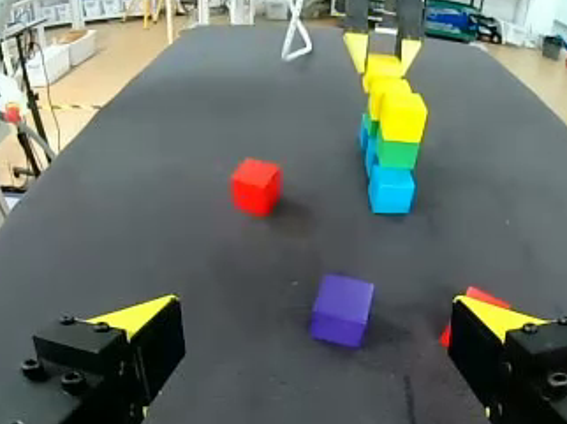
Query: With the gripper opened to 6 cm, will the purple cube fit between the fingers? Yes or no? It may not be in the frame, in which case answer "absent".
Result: Yes
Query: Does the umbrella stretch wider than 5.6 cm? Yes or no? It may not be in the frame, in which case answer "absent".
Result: absent
